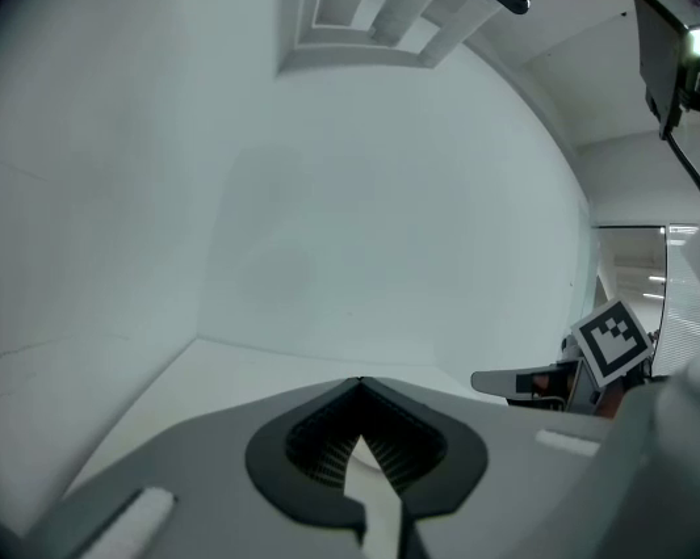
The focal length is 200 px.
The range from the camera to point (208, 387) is 30 centimetres.
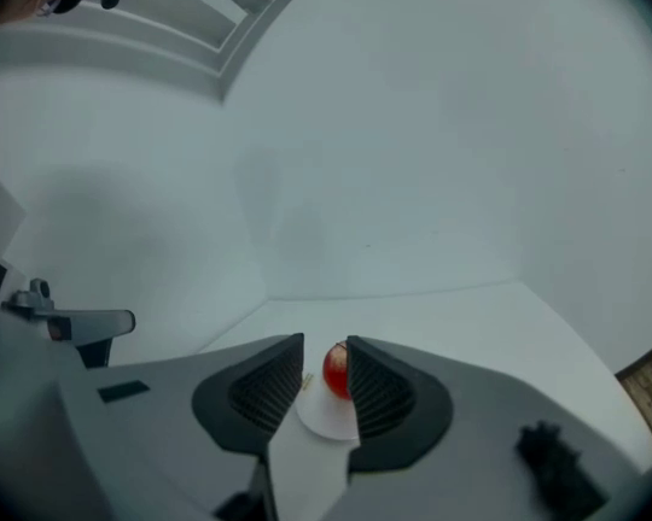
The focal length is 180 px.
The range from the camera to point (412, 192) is 39 centimetres.
